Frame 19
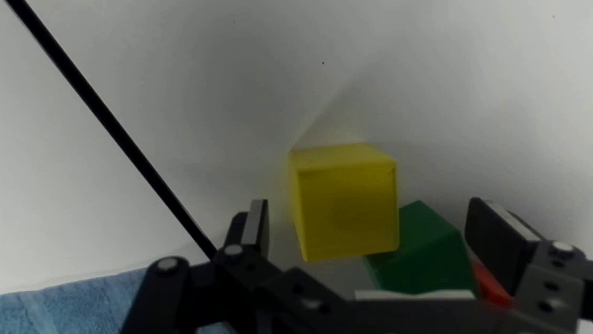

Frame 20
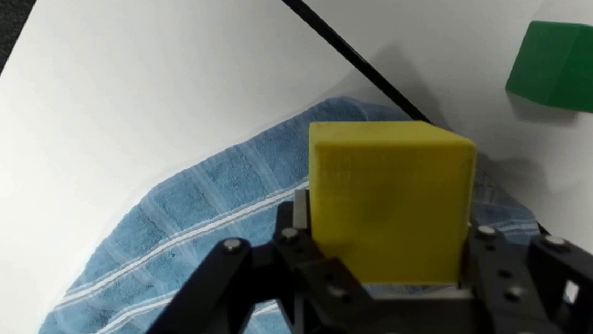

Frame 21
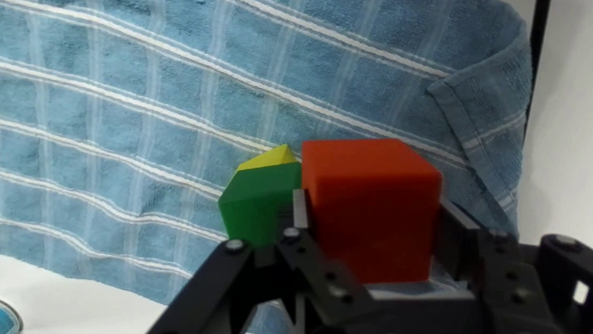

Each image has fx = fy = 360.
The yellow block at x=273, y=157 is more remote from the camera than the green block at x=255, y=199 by 7.2 centimeters.
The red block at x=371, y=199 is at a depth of 14.1 centimeters.
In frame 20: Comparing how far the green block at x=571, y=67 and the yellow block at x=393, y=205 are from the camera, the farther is the green block.
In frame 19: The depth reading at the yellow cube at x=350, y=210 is 17.8 centimeters.
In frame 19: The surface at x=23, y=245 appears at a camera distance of 21.7 centimeters.
